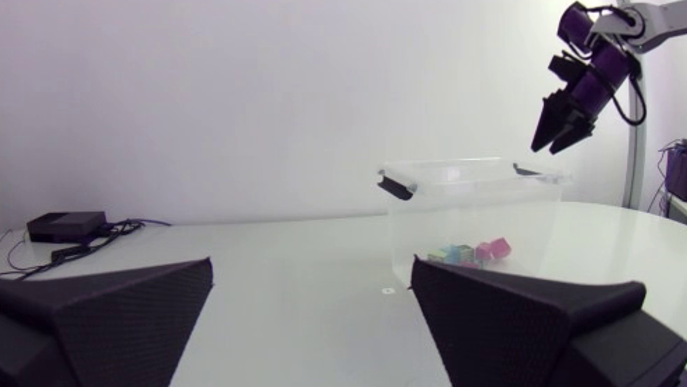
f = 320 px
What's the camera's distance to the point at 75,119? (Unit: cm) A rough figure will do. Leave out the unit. 63
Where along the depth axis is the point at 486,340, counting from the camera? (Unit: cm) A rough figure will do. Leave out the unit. 7
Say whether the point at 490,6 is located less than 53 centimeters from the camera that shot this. Nope
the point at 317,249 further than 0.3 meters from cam Yep
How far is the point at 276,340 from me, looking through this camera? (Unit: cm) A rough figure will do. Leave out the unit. 35
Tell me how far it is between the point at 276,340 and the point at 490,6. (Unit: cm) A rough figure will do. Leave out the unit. 95
